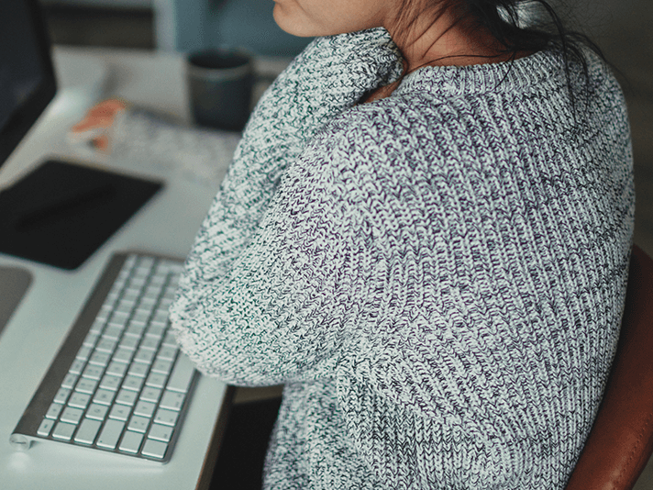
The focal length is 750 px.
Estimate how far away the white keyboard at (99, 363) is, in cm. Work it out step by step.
Opposite edges: (121, 252), (121, 454)
Physical size ~ 19.1 cm
Apparent size = 454 - 252 = 202 px
Distance from the camera = focal length * physical size / apparent size = 750 * 19.1 / 202 = 70.9 cm
